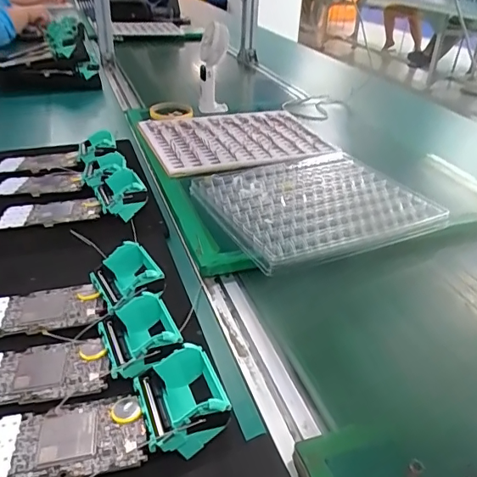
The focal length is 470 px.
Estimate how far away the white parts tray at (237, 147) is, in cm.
88.2
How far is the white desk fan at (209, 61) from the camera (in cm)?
103.6
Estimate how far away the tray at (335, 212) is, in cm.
67.5
